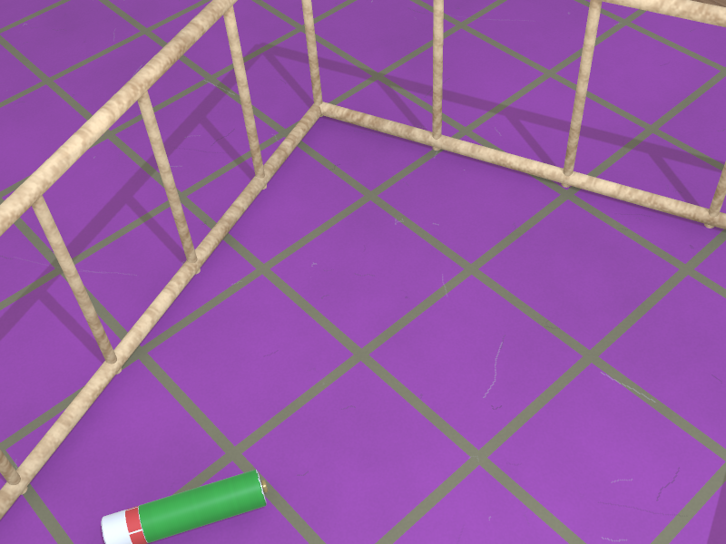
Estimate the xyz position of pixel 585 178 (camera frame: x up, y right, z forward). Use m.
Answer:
(0.034, 0.081, 0.322)

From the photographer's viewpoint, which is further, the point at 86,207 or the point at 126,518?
the point at 86,207

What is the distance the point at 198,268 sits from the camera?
0.308 meters

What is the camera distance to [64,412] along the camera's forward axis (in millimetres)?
269

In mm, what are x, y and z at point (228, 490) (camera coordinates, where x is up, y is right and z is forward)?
(-60, -37, 244)

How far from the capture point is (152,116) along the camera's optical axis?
25.8cm

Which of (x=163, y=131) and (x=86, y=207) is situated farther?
(x=163, y=131)

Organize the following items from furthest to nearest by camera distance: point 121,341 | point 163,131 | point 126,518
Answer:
point 163,131
point 121,341
point 126,518

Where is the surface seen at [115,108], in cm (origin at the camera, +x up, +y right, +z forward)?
(4.5, -6.7, 24.1)

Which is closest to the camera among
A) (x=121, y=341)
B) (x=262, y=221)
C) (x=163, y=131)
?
(x=121, y=341)

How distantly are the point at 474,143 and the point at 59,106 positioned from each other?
6.95 inches

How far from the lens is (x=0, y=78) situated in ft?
1.285

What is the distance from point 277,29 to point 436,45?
0.120 meters

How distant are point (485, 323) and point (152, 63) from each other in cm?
13.1

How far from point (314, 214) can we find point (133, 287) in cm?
7.0

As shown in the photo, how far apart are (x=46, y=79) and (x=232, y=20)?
14.6 centimetres

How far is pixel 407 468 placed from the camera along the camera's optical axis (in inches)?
10.13

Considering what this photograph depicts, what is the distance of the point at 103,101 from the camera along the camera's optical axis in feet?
1.237

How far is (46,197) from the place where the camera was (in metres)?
0.340

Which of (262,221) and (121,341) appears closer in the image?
(121,341)

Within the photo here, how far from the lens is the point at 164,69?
0.255 m

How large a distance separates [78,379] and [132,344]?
0.020 m

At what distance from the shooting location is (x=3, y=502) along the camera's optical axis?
0.823 feet
